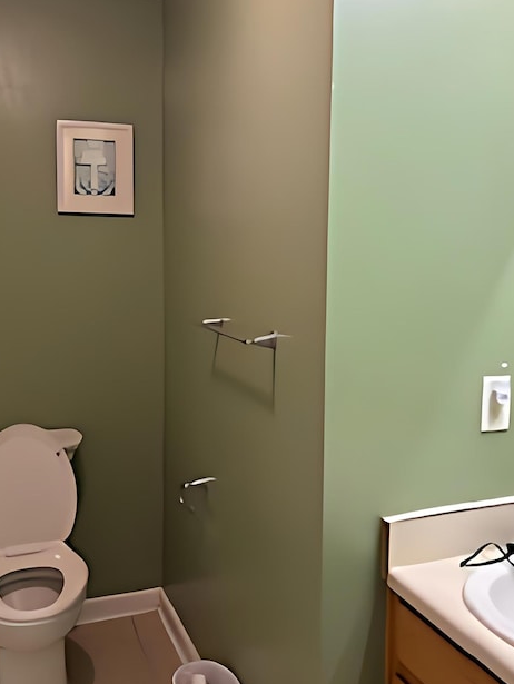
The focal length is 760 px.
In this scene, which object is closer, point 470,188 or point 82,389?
point 470,188

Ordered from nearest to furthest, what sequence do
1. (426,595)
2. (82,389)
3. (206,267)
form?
1. (426,595)
2. (206,267)
3. (82,389)

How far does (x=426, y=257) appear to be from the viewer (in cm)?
166

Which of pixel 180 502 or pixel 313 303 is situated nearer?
pixel 313 303

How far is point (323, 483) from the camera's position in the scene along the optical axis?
1.64 metres

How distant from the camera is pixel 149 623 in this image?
304cm

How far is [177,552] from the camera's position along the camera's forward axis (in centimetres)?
289

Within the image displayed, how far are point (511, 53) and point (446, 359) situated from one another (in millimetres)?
706

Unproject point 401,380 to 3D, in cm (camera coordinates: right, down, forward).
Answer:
(32, 9, 168)

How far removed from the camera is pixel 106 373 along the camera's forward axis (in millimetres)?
2950

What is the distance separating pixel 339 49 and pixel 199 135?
0.96m

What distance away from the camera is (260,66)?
1.90 meters

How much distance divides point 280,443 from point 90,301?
4.29 ft

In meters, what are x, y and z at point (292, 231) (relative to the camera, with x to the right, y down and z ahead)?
(0.08, -0.25, 1.74)

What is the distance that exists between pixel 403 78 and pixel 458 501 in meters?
0.96

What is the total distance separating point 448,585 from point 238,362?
83cm

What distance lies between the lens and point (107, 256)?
2888 millimetres

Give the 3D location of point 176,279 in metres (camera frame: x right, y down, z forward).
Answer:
(-0.29, -0.23, 2.77)

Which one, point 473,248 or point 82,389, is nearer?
point 473,248

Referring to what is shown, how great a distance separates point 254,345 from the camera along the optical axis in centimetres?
200

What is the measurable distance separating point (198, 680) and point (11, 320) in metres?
1.40

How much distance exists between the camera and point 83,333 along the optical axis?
2902mm

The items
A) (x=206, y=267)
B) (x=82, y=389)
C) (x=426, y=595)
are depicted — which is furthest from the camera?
(x=82, y=389)
